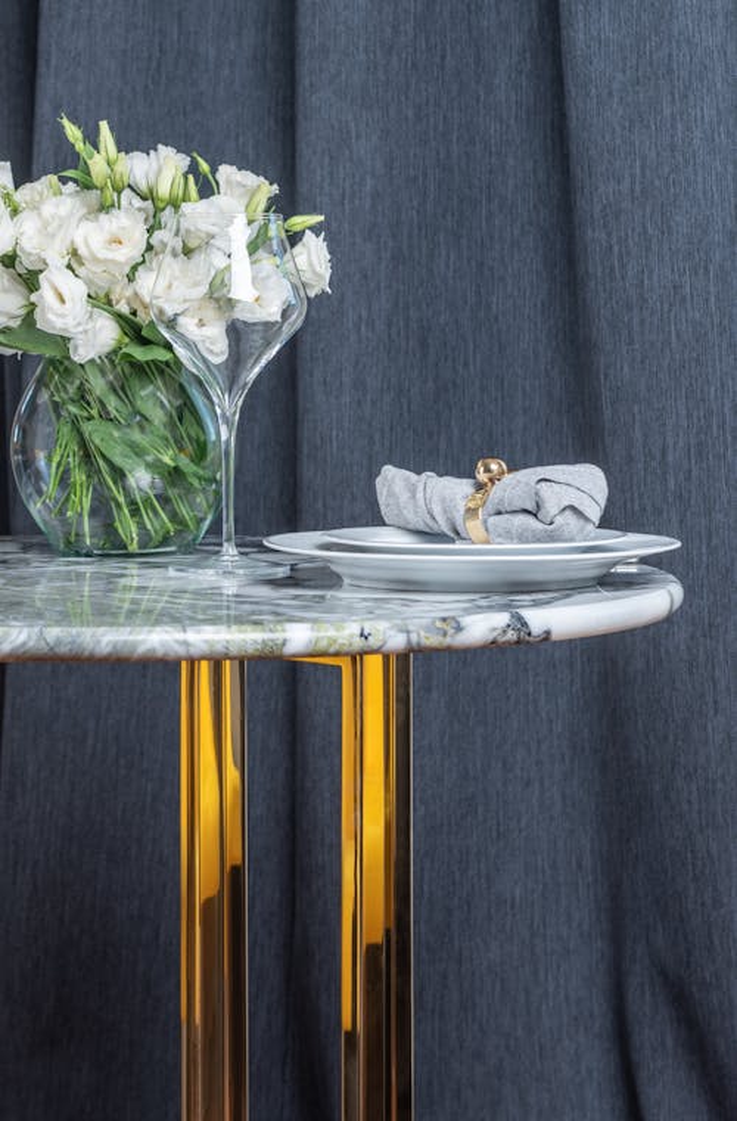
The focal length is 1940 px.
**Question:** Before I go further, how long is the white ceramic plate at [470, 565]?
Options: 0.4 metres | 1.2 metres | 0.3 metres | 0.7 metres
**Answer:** 0.3 metres

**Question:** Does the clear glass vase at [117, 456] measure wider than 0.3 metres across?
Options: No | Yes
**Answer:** No

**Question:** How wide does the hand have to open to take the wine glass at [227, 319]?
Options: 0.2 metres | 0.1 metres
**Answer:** 0.1 metres

